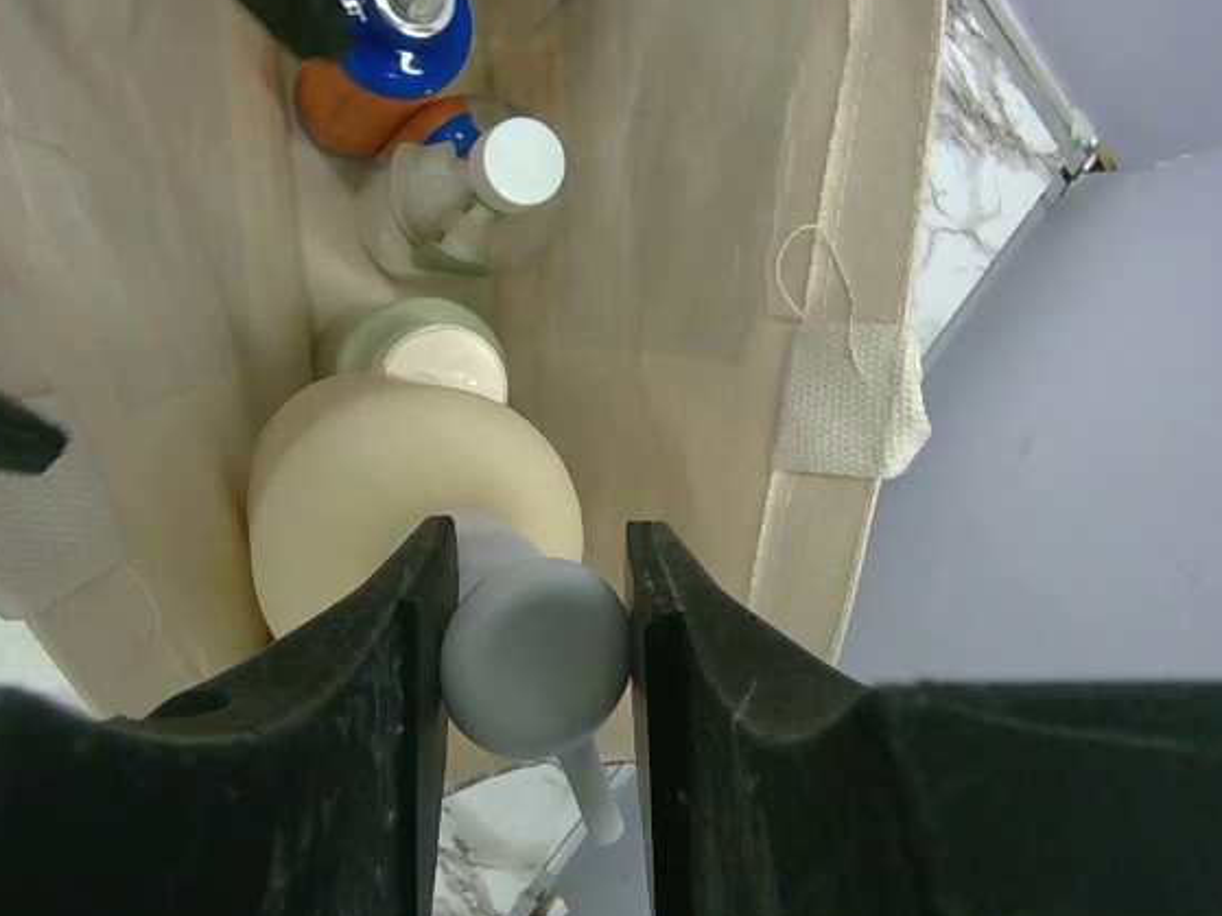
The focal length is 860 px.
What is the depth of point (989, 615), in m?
0.479
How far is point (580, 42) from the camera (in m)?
0.370
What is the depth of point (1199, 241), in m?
0.548
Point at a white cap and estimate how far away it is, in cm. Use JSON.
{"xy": [517, 158], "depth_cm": 29.6}
